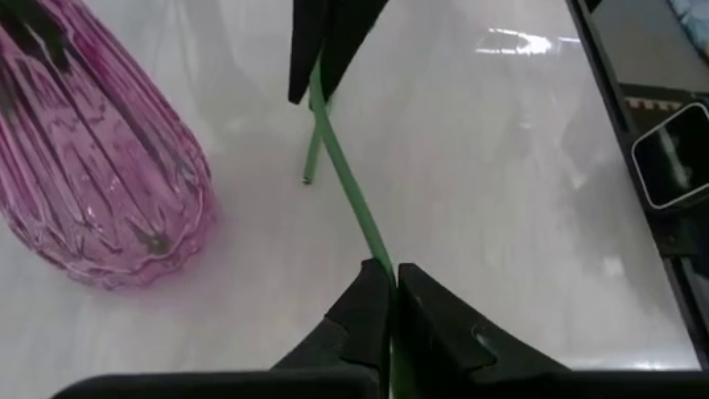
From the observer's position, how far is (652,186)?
22.4cm

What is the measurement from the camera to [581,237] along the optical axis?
228mm

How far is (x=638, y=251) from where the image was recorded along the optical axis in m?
0.231

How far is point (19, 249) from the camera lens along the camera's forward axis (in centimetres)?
16.9

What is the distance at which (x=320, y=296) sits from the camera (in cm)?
18.5

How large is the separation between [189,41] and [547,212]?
0.709 ft

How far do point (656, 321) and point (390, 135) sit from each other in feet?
0.546

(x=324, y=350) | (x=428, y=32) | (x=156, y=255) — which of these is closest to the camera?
(x=324, y=350)

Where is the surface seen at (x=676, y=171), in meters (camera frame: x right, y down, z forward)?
(0.160, -0.014, 0.211)

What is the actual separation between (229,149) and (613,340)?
0.684 feet

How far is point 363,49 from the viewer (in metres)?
0.259

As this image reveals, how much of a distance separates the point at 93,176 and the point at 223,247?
0.074 m

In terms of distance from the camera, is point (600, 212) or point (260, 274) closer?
point (260, 274)

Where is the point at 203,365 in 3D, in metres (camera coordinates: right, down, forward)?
(-0.059, 0.064, 0.163)

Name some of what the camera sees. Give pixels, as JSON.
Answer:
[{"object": "green stem", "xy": [366, 218]}]

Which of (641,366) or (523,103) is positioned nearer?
(641,366)

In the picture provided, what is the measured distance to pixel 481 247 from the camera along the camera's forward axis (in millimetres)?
213

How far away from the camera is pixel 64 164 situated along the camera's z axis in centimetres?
11.5
